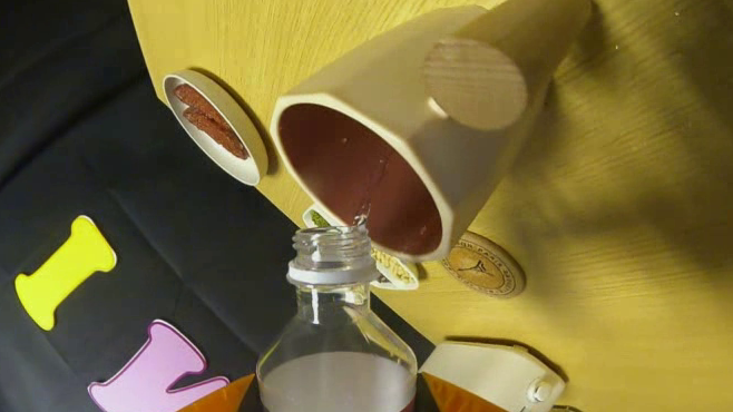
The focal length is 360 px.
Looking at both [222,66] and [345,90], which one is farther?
[222,66]

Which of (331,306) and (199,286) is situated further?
(199,286)

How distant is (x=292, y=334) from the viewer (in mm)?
119

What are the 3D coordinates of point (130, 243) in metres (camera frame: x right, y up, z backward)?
(-0.478, -0.079, -0.630)

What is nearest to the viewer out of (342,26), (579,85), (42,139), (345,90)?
(345,90)

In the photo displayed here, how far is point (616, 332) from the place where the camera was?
0.815 feet

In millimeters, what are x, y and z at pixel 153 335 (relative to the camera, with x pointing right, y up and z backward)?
(-408, -280, -572)

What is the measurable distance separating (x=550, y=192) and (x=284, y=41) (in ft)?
0.78

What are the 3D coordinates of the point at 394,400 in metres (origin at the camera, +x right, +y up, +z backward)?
(0.011, -0.076, -0.109)

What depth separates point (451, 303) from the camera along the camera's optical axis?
42.6cm

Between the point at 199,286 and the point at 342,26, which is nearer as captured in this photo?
the point at 342,26

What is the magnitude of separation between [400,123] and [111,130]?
35.65 inches

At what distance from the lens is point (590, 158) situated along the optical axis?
17.4 centimetres

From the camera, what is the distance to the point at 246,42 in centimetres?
29.9

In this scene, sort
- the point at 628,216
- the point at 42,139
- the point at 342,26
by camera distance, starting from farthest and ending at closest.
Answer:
the point at 42,139 > the point at 342,26 > the point at 628,216

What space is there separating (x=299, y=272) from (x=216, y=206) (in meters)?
0.64

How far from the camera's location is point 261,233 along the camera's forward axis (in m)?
0.69

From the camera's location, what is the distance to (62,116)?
2.180ft

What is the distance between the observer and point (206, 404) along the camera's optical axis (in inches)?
4.10

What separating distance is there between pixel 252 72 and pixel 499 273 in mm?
322

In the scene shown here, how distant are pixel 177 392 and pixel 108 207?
466mm

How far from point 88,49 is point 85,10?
0.12 meters

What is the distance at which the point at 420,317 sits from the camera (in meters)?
0.53
